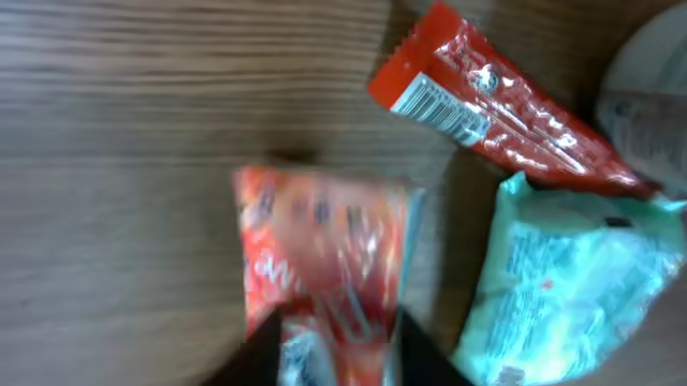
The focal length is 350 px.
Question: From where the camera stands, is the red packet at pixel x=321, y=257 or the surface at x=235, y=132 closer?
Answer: The red packet at pixel x=321, y=257

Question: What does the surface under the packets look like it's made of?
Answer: It looks like wood, or something with a wood-grain finish.

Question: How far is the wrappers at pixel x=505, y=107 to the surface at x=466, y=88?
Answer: About 1.7 cm

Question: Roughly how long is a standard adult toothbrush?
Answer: About 19 cm

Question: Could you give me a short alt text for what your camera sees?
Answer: Colourful packets lie on a brown wood-grain surface, seen from above.

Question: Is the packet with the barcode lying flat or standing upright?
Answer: Lying flat

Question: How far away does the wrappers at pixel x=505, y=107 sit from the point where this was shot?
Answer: About 11.8 cm

